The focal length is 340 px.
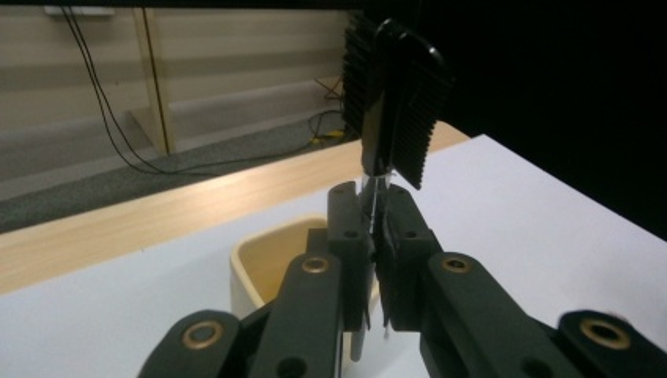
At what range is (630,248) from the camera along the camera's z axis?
46.2 cm

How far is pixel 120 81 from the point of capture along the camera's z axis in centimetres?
118.6

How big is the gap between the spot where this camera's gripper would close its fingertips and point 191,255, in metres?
0.276

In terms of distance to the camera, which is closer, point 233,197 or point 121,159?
point 233,197

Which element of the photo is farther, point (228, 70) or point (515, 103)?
point (228, 70)

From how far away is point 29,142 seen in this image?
1.153m

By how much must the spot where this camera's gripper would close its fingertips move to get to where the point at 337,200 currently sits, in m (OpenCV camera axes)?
(-0.009, -0.004, -0.017)

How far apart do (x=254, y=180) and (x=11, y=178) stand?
1235 millimetres

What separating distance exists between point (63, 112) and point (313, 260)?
4.617ft

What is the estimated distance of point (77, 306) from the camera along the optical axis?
0.280m

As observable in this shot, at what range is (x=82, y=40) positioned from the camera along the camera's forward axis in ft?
3.401

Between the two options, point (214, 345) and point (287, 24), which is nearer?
point (214, 345)

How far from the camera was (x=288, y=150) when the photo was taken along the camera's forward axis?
171.3cm

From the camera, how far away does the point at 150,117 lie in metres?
1.371

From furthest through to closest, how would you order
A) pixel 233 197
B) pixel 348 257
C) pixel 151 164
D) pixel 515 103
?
1. pixel 151 164
2. pixel 515 103
3. pixel 233 197
4. pixel 348 257

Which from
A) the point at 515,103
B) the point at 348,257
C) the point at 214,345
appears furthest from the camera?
the point at 515,103

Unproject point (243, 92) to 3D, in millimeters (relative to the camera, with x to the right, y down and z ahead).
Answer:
(-412, -438, 1542)

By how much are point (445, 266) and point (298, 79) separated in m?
1.735

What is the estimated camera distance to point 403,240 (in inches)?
3.05

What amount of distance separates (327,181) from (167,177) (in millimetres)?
1144

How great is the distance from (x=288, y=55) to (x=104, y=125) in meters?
0.812

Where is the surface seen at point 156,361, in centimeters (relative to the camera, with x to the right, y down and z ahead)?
(-2.7, 2.6, 5.1)

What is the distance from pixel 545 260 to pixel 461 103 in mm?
974

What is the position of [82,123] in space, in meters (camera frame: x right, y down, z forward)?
(-0.905, -0.235, 1.218)

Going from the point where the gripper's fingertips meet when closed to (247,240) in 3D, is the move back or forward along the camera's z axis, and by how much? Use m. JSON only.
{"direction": "forward", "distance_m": 0.112}

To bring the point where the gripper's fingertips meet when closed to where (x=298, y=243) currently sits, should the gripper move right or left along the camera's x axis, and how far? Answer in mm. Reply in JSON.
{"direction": "left", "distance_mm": 37}

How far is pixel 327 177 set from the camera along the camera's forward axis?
19.81 inches
